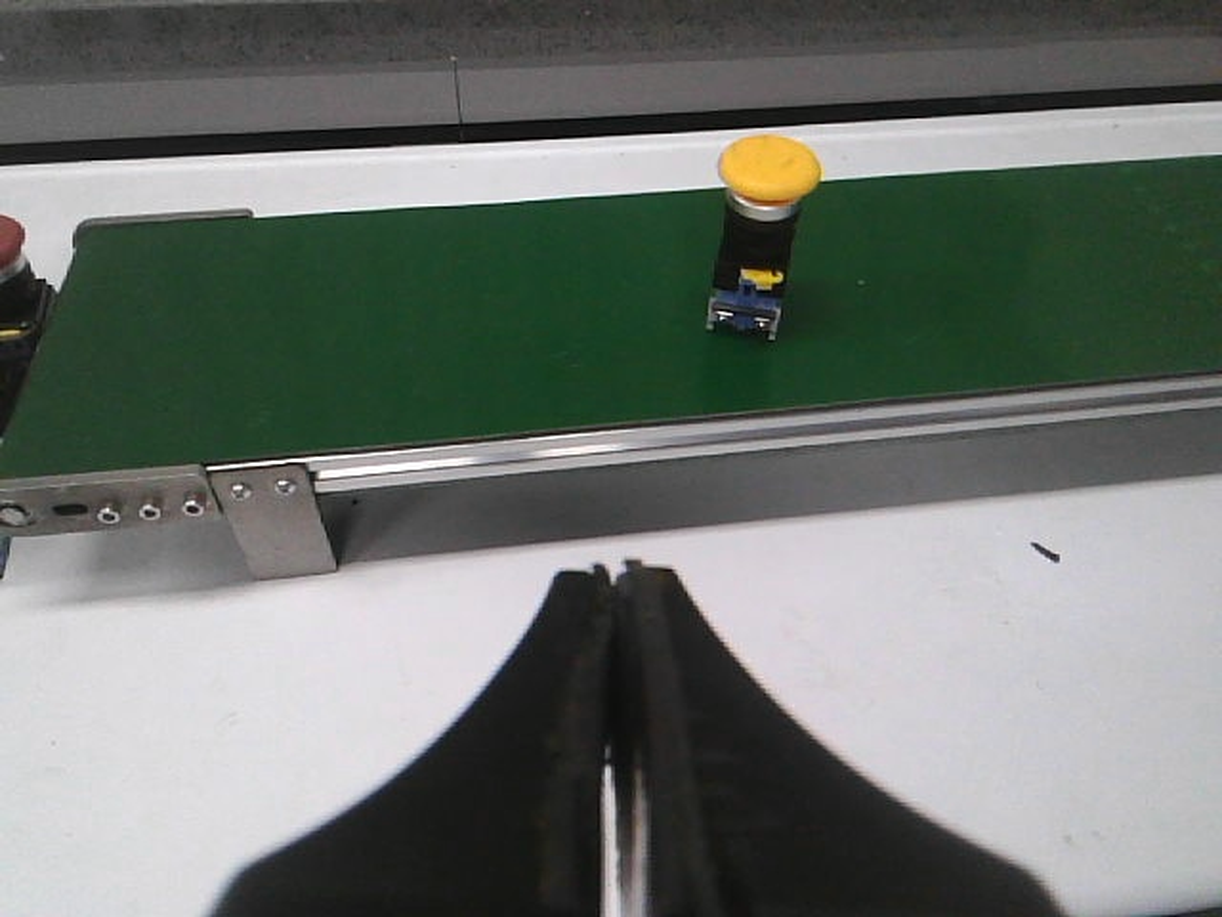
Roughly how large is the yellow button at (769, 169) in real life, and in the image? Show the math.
True size ≈ 3.6 cm
Edge pixels: (718, 169), (820, 169)
Size in the image = 820 − 718 = 102 px
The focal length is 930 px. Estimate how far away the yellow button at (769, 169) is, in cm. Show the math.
Depth = focal length × true size ÷ size in the image = 930 × 3.6 ÷ 102 = 32.8 cm
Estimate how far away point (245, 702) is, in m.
0.348
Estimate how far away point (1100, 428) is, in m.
0.450
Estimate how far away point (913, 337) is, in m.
0.386
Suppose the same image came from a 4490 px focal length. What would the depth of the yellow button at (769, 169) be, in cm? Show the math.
Depth = focal length × true size ÷ size in the image = 4490 × 3.6 ÷ 102 = 158.5 cm
